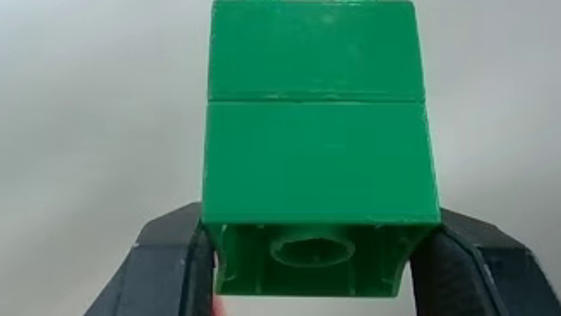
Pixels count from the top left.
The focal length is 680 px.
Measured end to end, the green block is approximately 2in.
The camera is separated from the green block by 4in.
